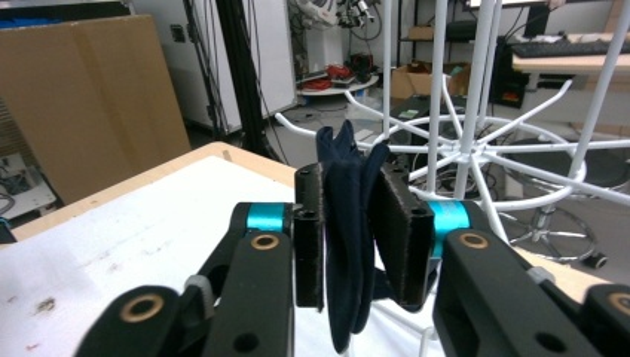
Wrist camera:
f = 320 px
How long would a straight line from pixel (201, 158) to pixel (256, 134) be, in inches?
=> 32.7 in
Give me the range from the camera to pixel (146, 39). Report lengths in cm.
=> 175.5 cm
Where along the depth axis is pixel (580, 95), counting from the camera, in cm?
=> 144.1 cm
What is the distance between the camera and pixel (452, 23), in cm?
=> 269.8 cm
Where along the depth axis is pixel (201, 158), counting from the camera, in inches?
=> 28.1 in
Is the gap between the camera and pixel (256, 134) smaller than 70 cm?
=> Nope
